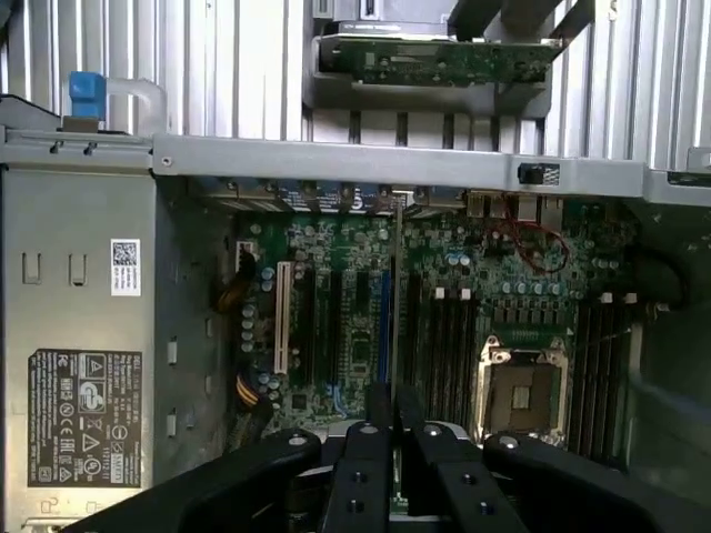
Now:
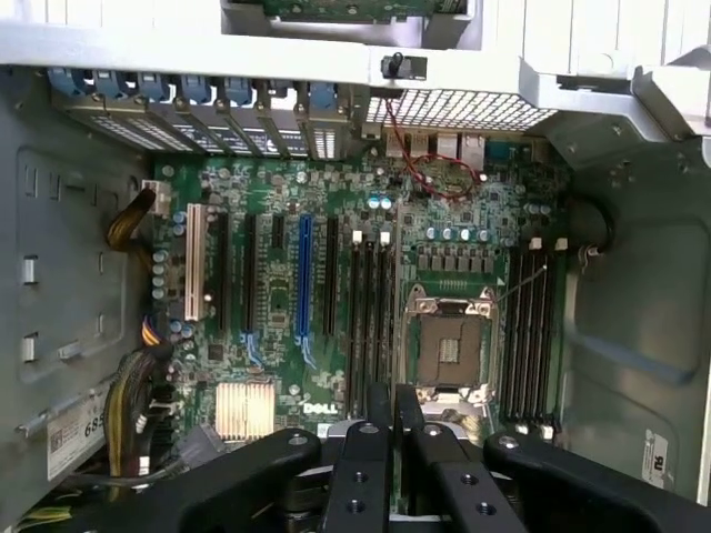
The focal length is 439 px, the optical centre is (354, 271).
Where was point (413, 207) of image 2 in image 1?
[489, 261]
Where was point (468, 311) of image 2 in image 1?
[539, 360]
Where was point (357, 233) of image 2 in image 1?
[439, 290]
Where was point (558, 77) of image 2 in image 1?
[669, 173]
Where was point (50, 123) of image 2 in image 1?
[185, 210]
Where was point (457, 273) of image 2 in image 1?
[529, 325]
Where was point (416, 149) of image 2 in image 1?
[495, 209]
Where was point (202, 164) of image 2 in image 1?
[288, 222]
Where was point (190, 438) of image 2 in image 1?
hidden
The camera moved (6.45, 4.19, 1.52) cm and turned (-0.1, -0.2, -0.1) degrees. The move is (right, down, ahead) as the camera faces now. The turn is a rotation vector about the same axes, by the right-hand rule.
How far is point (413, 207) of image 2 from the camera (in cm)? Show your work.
Match in image 1: (489, 261)
Lens distortion: small
With the camera's turn undone = (489, 261) rotated by (0.1, 0.2, 0.1) degrees = (491, 260)
Shift in x = 491 - 413 = 78 px
Pixels from centre = 491 - 354 = 137 px
Depth = (focal length * move right - pixels from centre * move ahead) / shift = (439 * 6.45 - 137 * 1.52) / 78 = (2831.55 - 208.24) / 78 = 2623.31 / 78 = 33.6 cm
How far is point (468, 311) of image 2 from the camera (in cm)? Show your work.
Match in image 1: (539, 360)
Lens distortion: small
With the camera's turn undone = (539, 360) rotated by (0.1, 0.2, 0.1) degrees = (541, 360)
Shift in x = 541 - 468 = 73 px
Pixels from centre = 541 - 354 = 187 px
Depth = (focal length * move right - pixels from centre * move ahead) / shift = (439 * 6.45 - 187 * 1.52) / 73 = (2831.55 - 284.24) / 73 = 2547.31 / 73 = 34.9 cm
